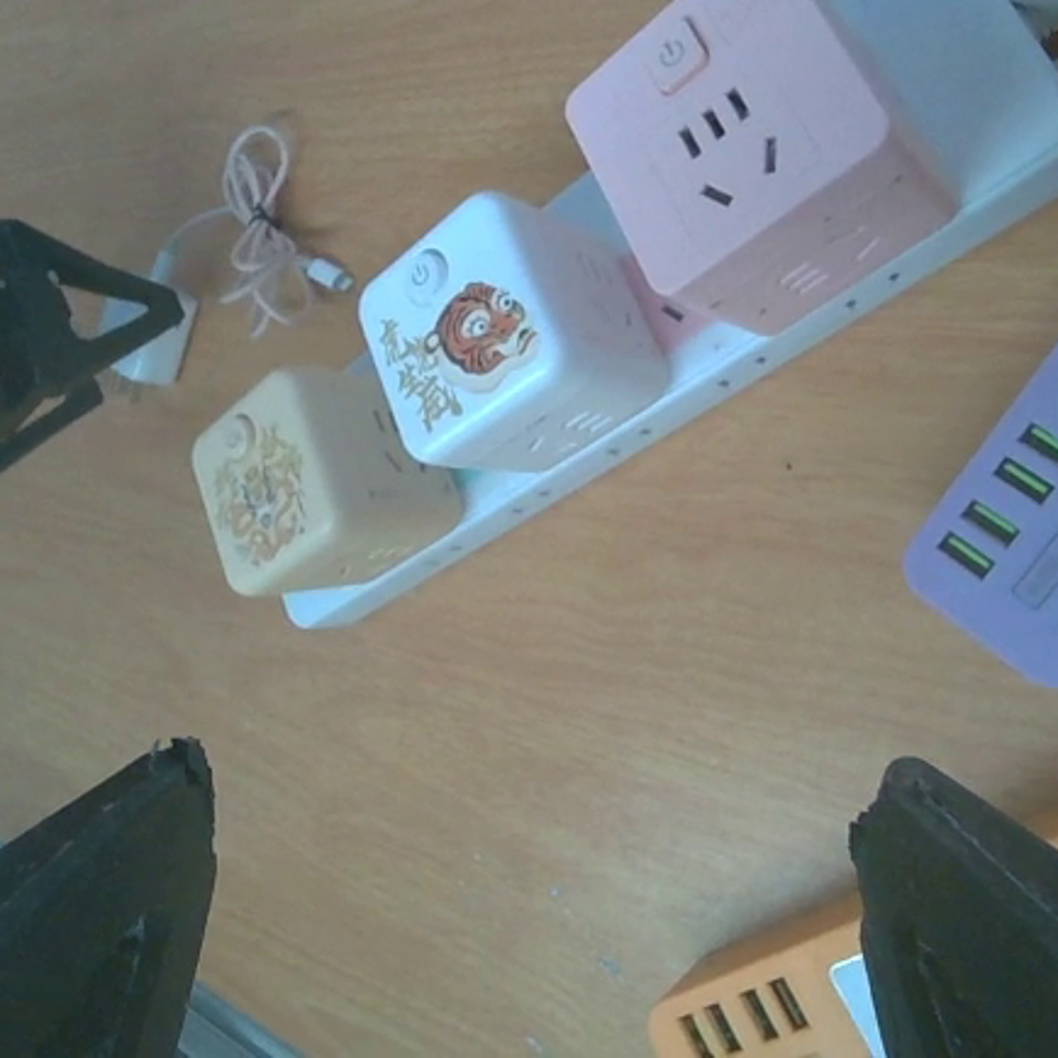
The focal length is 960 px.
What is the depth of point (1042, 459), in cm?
21.8
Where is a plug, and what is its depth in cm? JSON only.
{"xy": [764, 174], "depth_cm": 19.7}
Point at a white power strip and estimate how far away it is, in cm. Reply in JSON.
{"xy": [995, 108], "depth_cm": 22.4}
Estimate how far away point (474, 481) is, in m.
0.31
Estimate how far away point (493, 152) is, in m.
0.35
